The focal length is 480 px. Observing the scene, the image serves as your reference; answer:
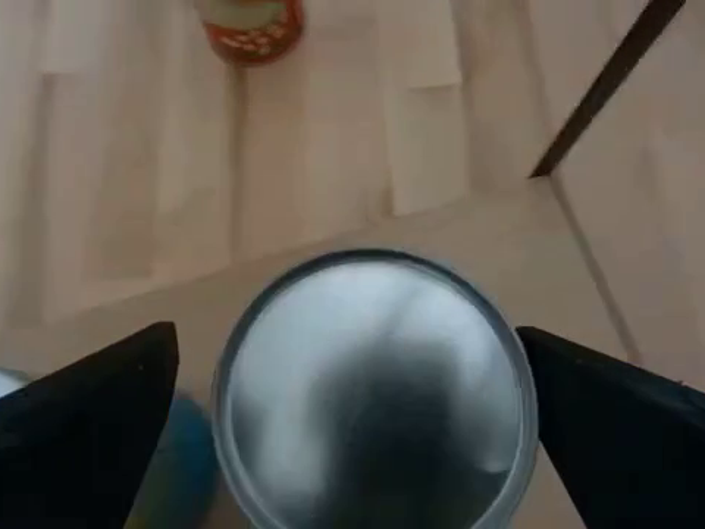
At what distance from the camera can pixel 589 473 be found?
8.7cm

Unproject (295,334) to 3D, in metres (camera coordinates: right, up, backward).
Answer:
(-0.012, -0.015, -0.101)

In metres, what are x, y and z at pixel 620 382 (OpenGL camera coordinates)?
(0.043, -0.019, -0.080)

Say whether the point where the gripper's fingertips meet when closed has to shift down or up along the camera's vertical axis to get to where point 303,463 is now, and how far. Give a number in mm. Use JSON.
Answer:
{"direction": "down", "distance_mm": 19}

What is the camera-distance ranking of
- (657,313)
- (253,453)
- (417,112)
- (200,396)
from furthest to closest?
(417,112)
(657,313)
(200,396)
(253,453)

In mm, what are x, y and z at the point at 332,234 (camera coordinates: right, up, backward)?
(-11, 17, -263)

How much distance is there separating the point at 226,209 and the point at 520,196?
157mm

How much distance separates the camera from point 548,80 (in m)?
0.284

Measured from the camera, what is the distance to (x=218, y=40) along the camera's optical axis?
29.0 cm

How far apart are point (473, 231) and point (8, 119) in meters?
0.309

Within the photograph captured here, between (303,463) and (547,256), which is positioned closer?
(303,463)

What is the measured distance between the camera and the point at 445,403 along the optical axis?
0.320 feet

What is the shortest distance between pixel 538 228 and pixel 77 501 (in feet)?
0.660

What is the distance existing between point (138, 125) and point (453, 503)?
287 millimetres

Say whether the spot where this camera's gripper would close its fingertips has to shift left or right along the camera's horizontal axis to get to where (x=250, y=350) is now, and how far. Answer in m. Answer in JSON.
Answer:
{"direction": "left", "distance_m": 0.023}

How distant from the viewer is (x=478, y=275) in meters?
0.213

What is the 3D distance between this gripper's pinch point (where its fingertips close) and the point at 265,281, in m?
0.115

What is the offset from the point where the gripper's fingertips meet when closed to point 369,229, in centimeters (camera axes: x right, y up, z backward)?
(0.6, 3.6, -11.2)

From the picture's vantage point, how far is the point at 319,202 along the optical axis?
0.270 metres

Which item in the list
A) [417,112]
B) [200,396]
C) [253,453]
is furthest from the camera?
[417,112]

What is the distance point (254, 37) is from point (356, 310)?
24.0 cm

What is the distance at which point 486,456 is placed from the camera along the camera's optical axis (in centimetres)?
9.4

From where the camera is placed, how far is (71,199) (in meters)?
0.280

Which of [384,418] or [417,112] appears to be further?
[417,112]

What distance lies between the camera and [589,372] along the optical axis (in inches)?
3.40

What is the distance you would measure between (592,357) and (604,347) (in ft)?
0.415

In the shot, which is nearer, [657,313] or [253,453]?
[253,453]
